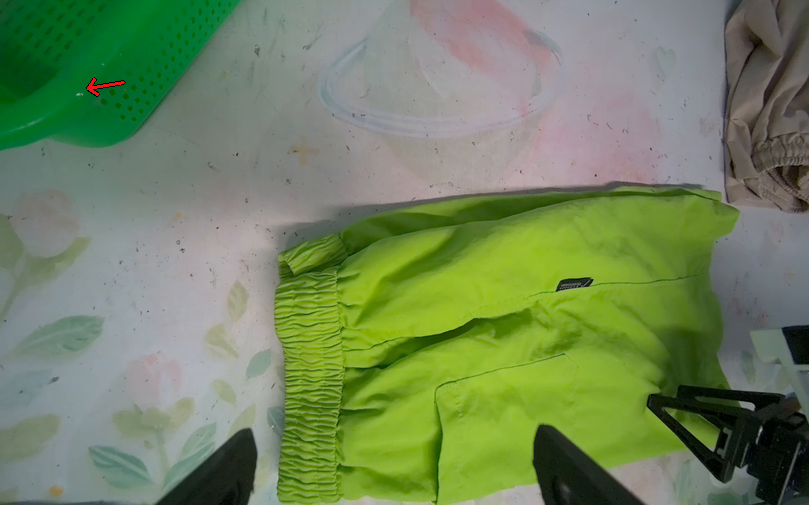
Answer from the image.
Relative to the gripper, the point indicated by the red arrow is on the left.
